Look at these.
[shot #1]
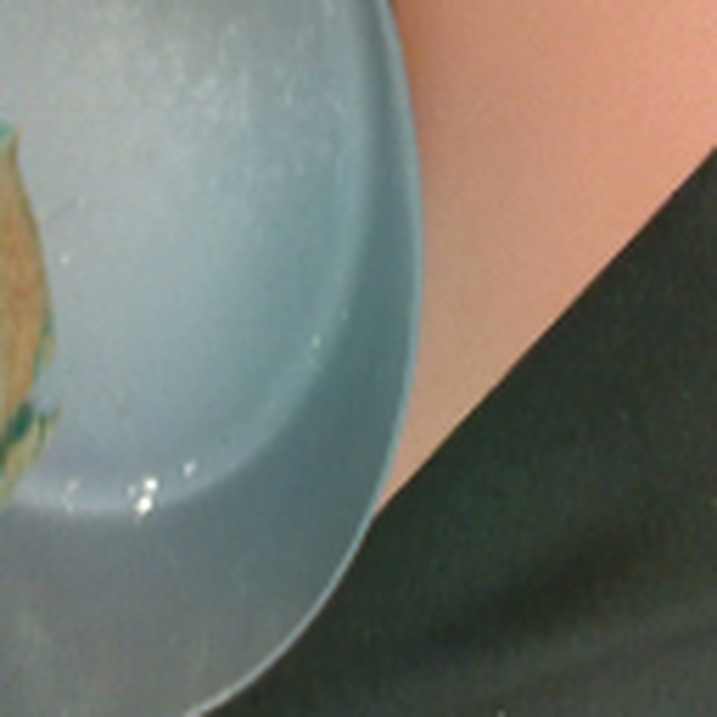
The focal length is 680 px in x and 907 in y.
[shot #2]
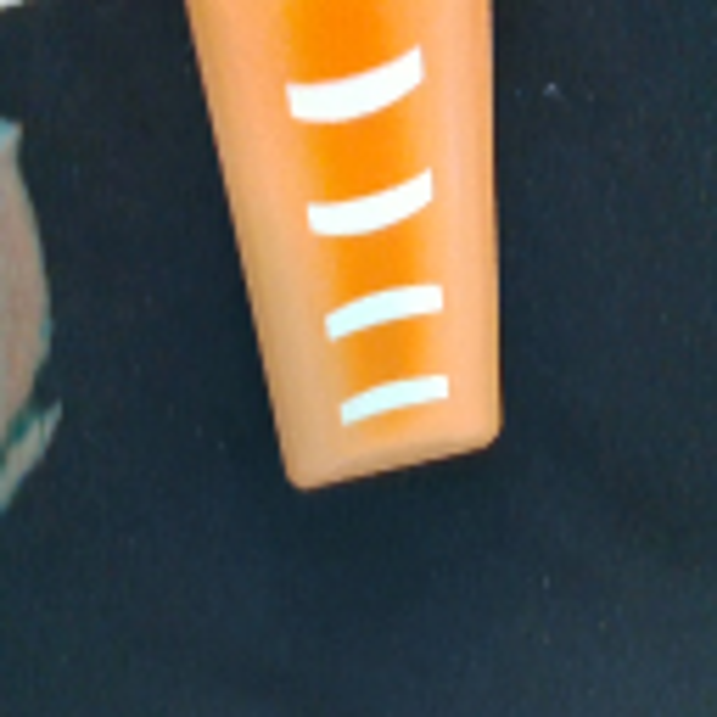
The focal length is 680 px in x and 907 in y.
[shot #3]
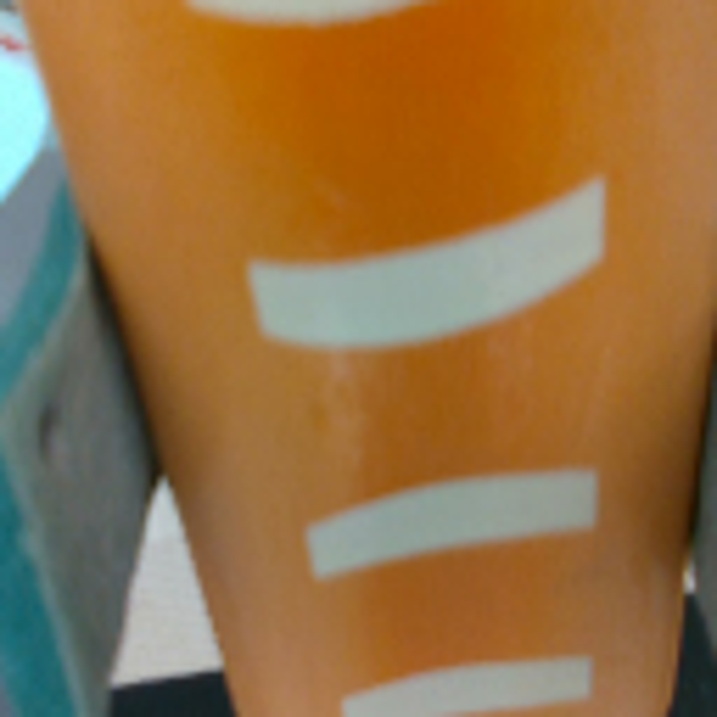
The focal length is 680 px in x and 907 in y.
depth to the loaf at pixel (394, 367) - 53 mm
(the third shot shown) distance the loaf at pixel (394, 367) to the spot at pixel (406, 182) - 12 mm
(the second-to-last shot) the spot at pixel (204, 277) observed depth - 131 mm
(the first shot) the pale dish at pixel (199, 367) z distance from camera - 147 mm
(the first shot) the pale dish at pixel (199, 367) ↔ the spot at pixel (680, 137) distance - 103 mm
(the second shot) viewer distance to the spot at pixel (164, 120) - 119 mm
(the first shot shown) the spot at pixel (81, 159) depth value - 131 mm
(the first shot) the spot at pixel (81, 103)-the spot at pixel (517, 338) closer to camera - The spot at pixel (81, 103)
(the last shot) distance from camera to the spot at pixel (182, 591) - 234 mm
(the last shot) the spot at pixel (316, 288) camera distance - 50 mm
